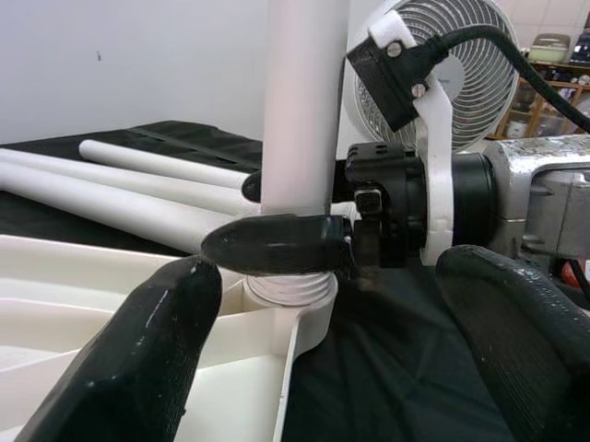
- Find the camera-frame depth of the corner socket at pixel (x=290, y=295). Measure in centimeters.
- 18 centimeters
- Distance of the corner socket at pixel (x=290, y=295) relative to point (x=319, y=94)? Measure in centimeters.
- 9 centimeters
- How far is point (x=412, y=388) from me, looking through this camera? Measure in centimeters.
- 20 centimeters
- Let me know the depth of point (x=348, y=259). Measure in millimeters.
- 153 millimeters
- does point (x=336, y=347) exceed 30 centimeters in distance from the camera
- No
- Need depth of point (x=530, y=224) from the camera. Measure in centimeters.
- 16 centimeters
